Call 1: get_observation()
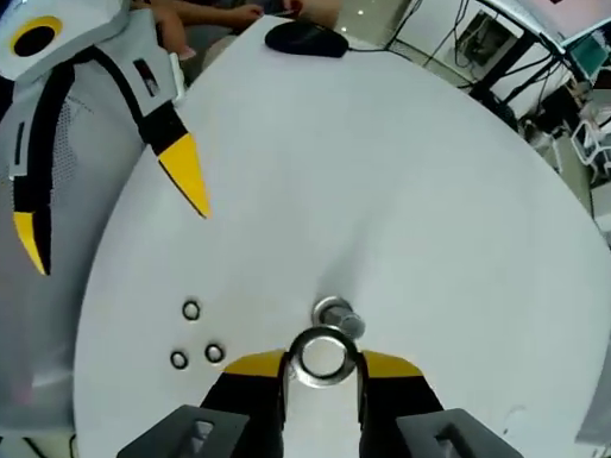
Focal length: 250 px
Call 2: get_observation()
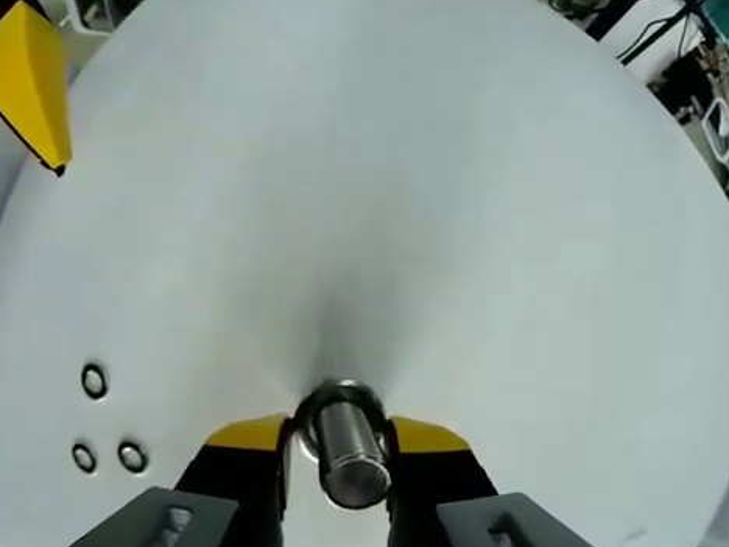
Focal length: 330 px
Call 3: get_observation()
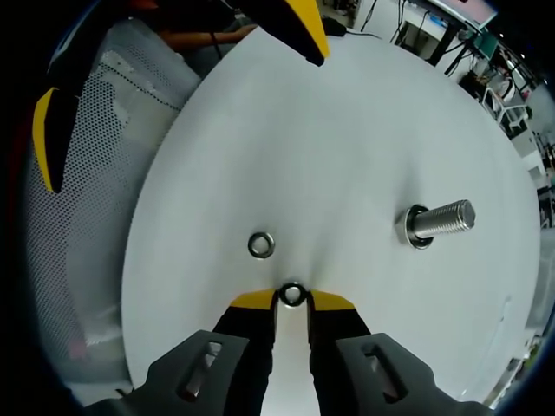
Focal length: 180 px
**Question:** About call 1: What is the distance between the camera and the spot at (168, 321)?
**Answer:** 0.195 meters

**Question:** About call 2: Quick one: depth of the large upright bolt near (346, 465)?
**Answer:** 0.071 meters

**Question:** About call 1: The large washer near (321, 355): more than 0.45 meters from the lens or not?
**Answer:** nope

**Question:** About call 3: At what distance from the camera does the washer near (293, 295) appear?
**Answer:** 0.118 meters

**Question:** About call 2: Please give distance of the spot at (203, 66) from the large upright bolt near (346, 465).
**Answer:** 0.200 meters

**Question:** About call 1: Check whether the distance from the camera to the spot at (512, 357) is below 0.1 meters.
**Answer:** nope

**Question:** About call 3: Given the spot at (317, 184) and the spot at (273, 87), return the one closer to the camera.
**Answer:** the spot at (317, 184)

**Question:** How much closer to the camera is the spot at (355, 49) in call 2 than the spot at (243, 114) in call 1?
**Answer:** 0.090 meters

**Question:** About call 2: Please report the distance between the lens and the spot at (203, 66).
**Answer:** 0.145 meters

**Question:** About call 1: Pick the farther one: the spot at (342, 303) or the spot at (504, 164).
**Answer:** the spot at (504, 164)

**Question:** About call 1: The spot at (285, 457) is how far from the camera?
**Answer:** 0.173 meters

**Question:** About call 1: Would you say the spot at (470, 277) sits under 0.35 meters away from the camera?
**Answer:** yep

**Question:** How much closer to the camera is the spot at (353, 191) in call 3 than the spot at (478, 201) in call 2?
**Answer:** 0.022 meters

